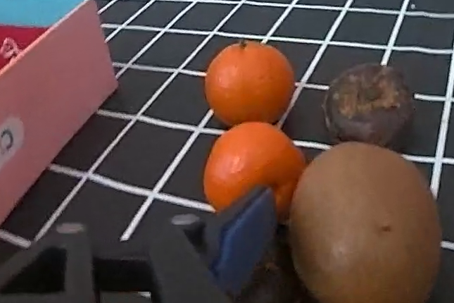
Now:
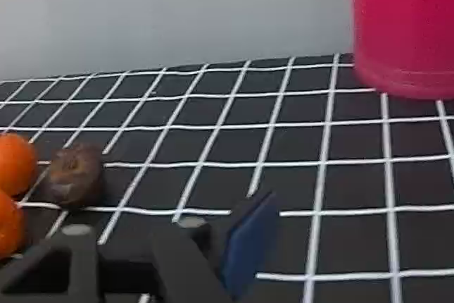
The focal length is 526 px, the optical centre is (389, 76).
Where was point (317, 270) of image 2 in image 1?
out of view
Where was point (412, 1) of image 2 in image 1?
out of view
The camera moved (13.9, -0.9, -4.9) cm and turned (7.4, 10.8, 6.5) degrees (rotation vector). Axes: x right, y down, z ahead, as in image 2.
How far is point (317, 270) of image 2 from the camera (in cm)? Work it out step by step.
In image 1: out of view, so can't triangulate
Depth ≈ 23.4 cm
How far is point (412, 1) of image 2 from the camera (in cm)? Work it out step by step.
In image 1: out of view, so can't triangulate
Depth ≈ 36.6 cm
